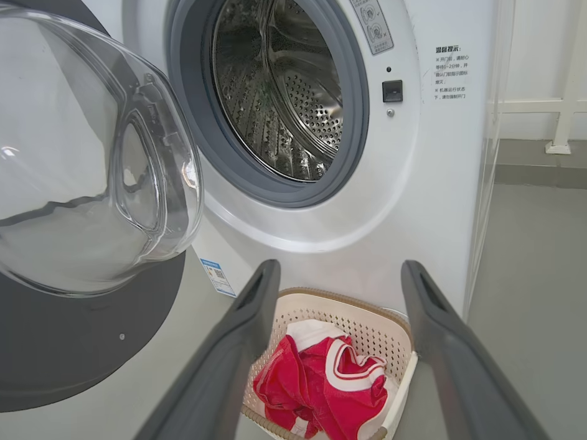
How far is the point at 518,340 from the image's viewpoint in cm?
51.8

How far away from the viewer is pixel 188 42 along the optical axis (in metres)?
0.491

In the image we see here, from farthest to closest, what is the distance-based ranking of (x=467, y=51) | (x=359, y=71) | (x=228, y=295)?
(x=228, y=295)
(x=359, y=71)
(x=467, y=51)

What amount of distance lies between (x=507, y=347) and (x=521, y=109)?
2.979ft

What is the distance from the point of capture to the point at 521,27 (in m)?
0.923

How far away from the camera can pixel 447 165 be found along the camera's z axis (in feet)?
1.060

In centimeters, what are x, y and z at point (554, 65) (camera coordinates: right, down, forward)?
(85.4, -51.3, 93.2)

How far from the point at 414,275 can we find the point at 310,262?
45.2cm

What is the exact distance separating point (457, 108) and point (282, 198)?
29.7cm

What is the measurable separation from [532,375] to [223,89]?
74.3 cm

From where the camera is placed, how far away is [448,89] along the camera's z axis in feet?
0.946

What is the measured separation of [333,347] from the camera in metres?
0.478

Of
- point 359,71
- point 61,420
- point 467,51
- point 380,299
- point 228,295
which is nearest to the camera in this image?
point 467,51

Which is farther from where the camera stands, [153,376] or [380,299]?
[153,376]

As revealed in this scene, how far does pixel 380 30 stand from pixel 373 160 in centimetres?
14.0

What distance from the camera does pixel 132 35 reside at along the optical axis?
507 mm

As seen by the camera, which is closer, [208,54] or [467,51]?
[467,51]

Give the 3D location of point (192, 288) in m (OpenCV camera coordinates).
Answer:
(-0.291, 0.201, 0.919)

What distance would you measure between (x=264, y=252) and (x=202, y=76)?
318mm

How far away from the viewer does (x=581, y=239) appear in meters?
0.705

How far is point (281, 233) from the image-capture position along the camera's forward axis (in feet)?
1.862

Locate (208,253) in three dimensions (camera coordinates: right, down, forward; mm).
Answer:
(-191, 78, 723)

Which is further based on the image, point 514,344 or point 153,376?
point 153,376
